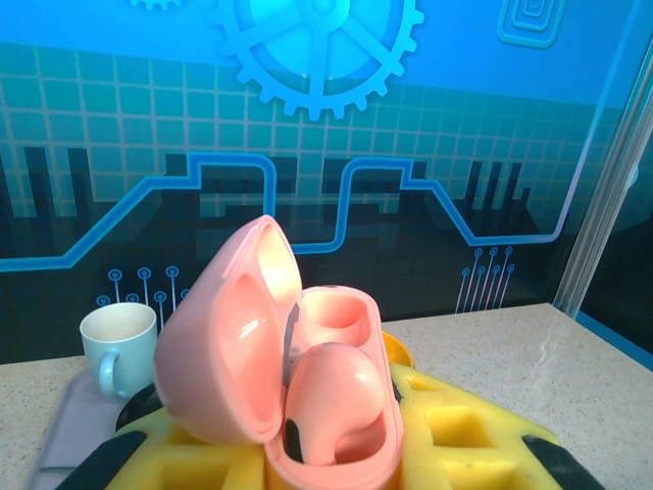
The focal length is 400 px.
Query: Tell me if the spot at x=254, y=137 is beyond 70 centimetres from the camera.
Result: No
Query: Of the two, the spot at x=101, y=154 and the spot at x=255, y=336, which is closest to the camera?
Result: The spot at x=255, y=336
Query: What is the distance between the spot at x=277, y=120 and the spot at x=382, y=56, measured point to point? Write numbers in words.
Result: Seventeen centimetres
